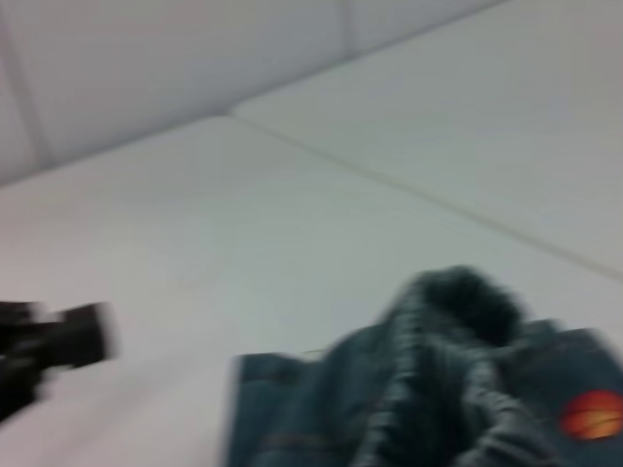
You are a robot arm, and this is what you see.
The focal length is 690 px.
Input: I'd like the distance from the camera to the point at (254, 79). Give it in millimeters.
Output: Estimated at 829 millimeters.
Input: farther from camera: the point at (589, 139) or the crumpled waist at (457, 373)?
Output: The point at (589, 139) is further away.
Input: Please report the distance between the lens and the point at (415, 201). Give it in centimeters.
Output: It's 53.7 centimeters away.
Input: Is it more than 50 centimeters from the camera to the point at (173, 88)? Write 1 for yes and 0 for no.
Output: 1
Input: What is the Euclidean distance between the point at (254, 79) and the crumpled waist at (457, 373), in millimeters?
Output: It's about 617 millimeters.
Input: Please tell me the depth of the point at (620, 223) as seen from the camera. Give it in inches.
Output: The camera is 18.1 inches from the point at (620, 223).
